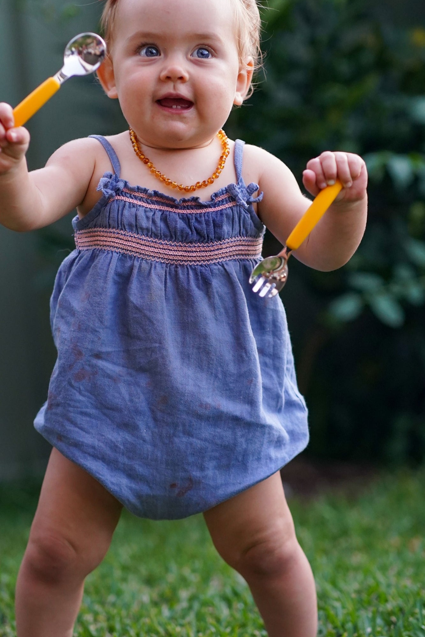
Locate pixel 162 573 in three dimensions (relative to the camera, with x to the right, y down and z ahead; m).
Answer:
(-0.11, 0.58, 2.06)

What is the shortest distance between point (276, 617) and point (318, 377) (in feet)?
6.27

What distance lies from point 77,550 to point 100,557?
48 mm

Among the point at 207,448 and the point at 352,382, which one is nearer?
the point at 207,448

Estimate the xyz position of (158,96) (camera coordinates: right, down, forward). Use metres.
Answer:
(-0.07, -0.30, 1.26)

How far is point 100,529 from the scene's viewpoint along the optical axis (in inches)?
53.2

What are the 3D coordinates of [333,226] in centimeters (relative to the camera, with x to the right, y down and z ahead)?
(16, -13, 125)

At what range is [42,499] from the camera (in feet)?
4.43

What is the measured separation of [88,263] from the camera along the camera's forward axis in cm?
133

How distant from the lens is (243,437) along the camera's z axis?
1.32 m

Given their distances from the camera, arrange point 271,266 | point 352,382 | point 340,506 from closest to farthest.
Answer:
point 271,266, point 340,506, point 352,382

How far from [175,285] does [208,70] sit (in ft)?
0.99

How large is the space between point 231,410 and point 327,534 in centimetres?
116

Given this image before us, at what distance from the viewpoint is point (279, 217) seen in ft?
4.43

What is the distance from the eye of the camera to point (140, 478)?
129cm

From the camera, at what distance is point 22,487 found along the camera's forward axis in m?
3.01

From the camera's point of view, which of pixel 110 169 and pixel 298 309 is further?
pixel 298 309

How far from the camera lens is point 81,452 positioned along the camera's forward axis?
1.28 meters

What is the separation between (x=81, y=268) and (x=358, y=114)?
6.05 ft

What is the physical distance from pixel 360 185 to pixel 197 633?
868 millimetres

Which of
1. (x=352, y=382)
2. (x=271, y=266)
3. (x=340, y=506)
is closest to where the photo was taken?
(x=271, y=266)

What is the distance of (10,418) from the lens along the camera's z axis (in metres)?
3.22

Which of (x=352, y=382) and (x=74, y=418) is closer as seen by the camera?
(x=74, y=418)
